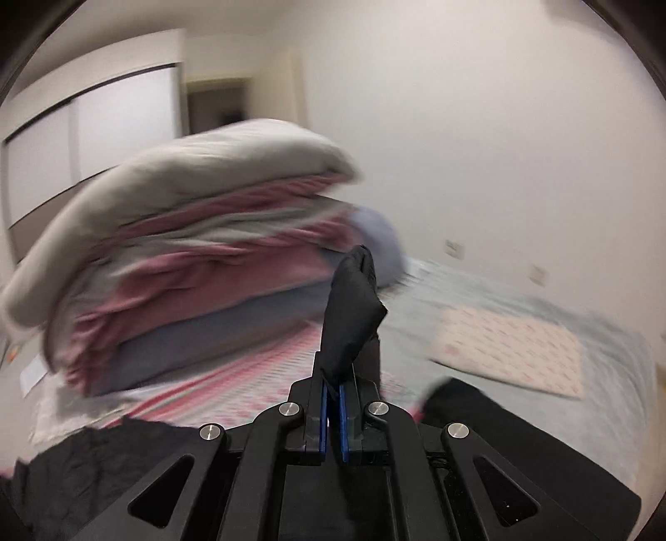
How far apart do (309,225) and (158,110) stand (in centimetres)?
209.3

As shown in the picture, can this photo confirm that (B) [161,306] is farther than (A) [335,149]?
No

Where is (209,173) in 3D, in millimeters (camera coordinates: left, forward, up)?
(202, 351, 182)

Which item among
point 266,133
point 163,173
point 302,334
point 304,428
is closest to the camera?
point 304,428

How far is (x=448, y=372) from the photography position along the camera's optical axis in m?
0.381

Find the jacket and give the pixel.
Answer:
[352,320]

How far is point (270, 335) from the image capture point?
0.502 metres

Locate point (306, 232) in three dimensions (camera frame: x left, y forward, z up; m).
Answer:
(0.052, 0.477, 0.101)

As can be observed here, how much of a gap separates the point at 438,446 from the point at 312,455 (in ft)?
0.128

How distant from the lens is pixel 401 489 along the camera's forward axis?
0.046 meters

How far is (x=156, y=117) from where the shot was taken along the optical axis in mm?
1350

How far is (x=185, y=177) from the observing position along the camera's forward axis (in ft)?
1.086

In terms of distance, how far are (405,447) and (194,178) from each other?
0.431 meters

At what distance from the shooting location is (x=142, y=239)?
0.331 meters

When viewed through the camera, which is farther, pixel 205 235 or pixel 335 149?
pixel 335 149

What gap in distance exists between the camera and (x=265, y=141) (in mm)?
391

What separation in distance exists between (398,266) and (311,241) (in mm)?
285

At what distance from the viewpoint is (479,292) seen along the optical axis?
1.905 feet
